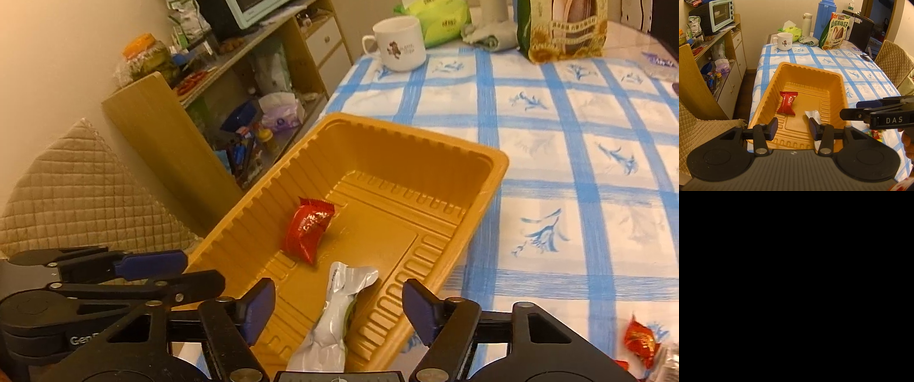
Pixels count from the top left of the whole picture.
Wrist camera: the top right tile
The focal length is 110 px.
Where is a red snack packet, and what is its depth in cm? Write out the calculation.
Location: (787, 104)
Endpoints: (786, 114), (788, 91)
Apparent span = sqrt((788 - 786)^2 + (114 - 91)^2) = 23 px
Physical span: about 6.3 cm
Distance = focal length * physical span / apparent span = 110 * 6.3 / 23 = 30.1 cm
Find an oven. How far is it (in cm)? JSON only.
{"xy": [718, 15], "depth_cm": 60.1}
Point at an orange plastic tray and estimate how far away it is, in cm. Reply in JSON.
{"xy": [839, 79], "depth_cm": 33.6}
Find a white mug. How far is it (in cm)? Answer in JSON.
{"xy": [784, 41], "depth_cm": 50.3}
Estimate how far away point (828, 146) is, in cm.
6.4
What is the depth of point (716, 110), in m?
0.691
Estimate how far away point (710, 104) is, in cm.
63.0
